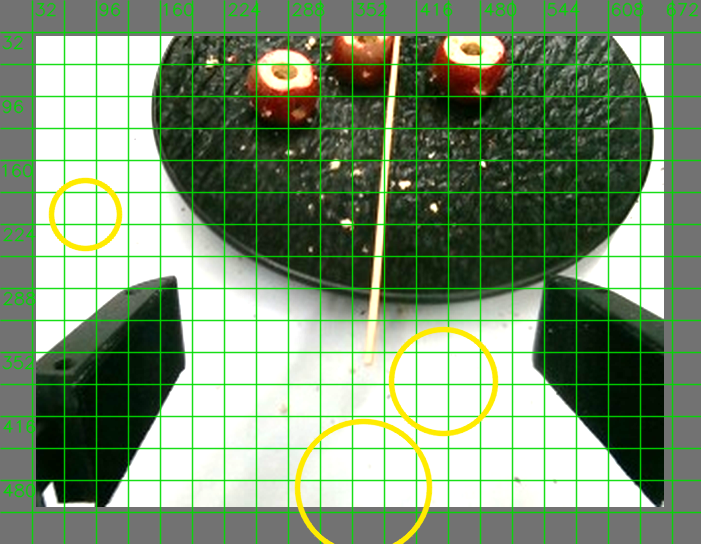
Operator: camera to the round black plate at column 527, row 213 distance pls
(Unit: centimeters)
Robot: Approximately 16.8 cm
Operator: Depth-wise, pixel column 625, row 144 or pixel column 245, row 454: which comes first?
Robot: Pixel column 245, row 454
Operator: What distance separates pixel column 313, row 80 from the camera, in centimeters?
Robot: Approximately 17.5 cm
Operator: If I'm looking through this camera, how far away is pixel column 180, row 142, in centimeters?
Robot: Approximately 16.4 cm
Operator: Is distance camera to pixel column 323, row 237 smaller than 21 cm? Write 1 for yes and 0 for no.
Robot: 1
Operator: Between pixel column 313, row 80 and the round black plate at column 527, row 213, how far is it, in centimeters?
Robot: Approximately 10.0 cm
